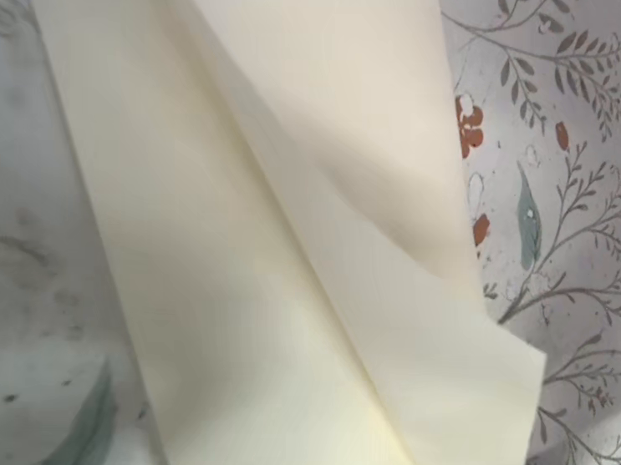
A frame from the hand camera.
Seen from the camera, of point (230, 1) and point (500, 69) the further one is point (500, 69).
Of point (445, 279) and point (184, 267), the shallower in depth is point (184, 267).
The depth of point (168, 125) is 11.5 centimetres.
